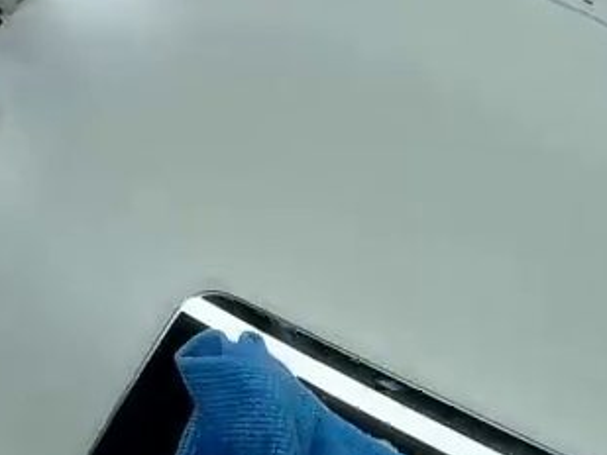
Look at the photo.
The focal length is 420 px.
> Along the viewing direction, how far away is the point at (x=362, y=304), in millimetres? Roughly is fine. Leave out the unit.
153
> The point at (x=83, y=57) or the point at (x=16, y=399), farther from camera?
point at (x=83, y=57)
> From the camera's point of view, how much farther is the point at (x=219, y=228) than the point at (x=209, y=387), in millimetres? Roughly is fine. Leave out the unit.
75
> Quick sanity check: the point at (x=468, y=112) more than 91 mm out from the camera? Write 1 for yes and 0 for no.
1
> If I'm looking through this camera, how far away is the point at (x=205, y=81), in millimetres? Roughly is fine. Leave out the unit.
246
> Tell me the distance between the point at (x=205, y=81) and the point at (x=16, y=399). In millimetres, please. Roughly is fine. Leave out the unit.
210
> Please compute the straight-line distance between the point at (x=468, y=112) and the point at (x=362, y=304). In millimetres, please. Roughly is fine. Leave out the unit.
127
> Next, the distance between the point at (x=209, y=387) and the point at (x=219, y=228). In millimetres, please. Roughly is fine. Leave out the unit.
88
